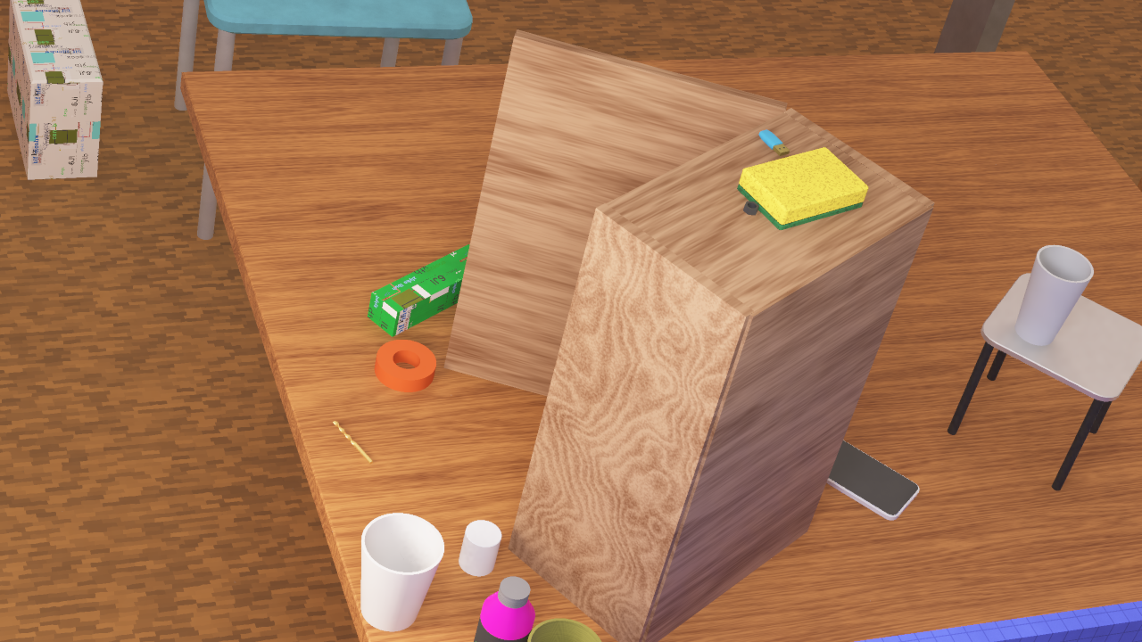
Length of the straight line joining the plug at (773,143) and the box at (418,293)? Measure in meters.
0.57
When you look at this picture and think about how far things are from the camera, which would you say is nearer, the plug at (773,143) or the box at (418,293)?
plug
How far back from the lens is the phone at (871,482)? Measure in meters.
2.41
I need to know if pixel (506,609) is closer than 4m to the camera. (Y/N)
Y
What depth does the camera see pixel (145,136) at? Measure in meters.
3.81
how far away is pixel (737,553) from the camera in this shot
Measure in meters.
2.20
In this picture, how far from the camera is pixel (527,325)? Measure in meters.
2.36
